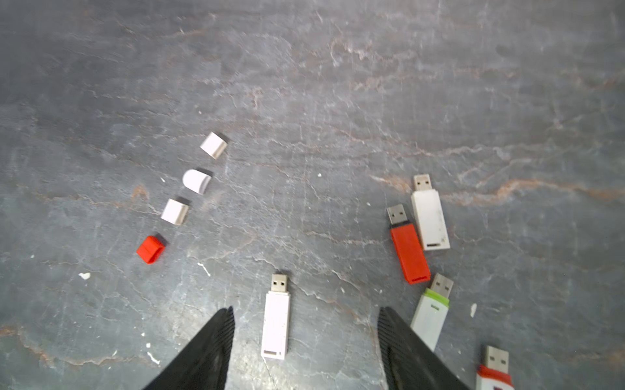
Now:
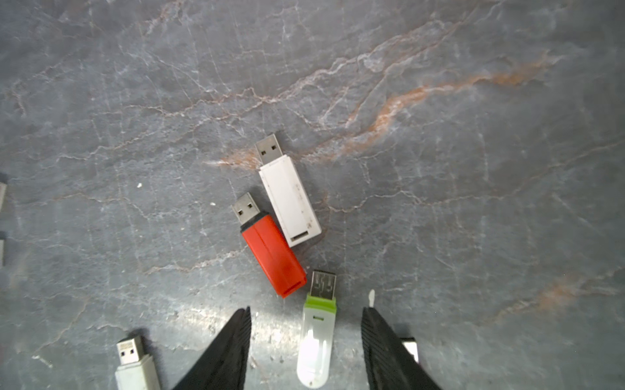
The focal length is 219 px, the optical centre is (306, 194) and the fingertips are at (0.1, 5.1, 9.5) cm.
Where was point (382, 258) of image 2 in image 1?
[487, 283]
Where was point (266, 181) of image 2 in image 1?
[417, 201]
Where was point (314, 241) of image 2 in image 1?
[437, 254]
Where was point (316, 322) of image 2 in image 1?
[432, 310]
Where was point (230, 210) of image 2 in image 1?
[381, 212]
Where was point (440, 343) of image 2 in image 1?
[523, 363]
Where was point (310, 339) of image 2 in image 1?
[425, 321]
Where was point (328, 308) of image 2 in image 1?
[444, 303]
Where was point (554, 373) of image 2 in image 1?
out of view
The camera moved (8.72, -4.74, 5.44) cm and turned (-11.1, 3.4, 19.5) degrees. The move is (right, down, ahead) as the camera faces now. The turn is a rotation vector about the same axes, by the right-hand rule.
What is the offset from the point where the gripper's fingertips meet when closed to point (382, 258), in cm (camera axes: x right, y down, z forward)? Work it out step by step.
Match in image 1: (487, 283)
Lens distortion: small
With the camera's turn undone = (487, 283) rotated by (11.1, -3.4, -19.5) degrees = (472, 177)
Parallax in x = 472 - 382 = 90 px
Pixels from centre = 472 - 306 = 166 px
Depth = (focal length * move right - pixels from centre * move ahead) / parallax = (219 * 8.72 - 166 * 5.44) / 90 = (1909.68 - 903.04) / 90 = 1006.64 / 90 = 11.2 cm
Right of the camera ≈ 3.9 cm
Down from the camera ≈ 3.1 cm
Offset = (right, down, depth) - fingertips = (3.9, 3.1, 11.2) - (0.1, 5.1, 9.5) = (3.8, -2.0, 1.7) cm
Is that point where the fingertips would close? no
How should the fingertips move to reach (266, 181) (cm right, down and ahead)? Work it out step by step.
Match in image 1: (417, 201)
Lens distortion: small
With the camera's turn undone = (417, 201) rotated by (11.1, -3.4, -19.5) degrees = (393, 124)
Parallax in x = 393 - 266 = 127 px
Pixels from centre = 393 - 306 = 87 px
Depth = (focal length * move right - pixels from centre * move ahead) / parallax = (219 * 8.72 - 87 * 5.44) / 127 = (1909.68 - 473.28) / 127 = 1436.4 / 127 = 11.3 cm
Right of the camera = (x - centre x) * depth / focal length = (266 - 306) * 11.3 / 219 = -2.1 cm
Down from the camera = (y - centre y) * depth / focal length = (181 - 194) * 11.3 / 219 = -0.7 cm
Offset = (right, down, depth) - fingertips = (-2.1, -0.7, 11.3) - (0.1, 5.1, 9.5) = (-2.2, -5.8, 1.8) cm
Is that point where the fingertips would close? no
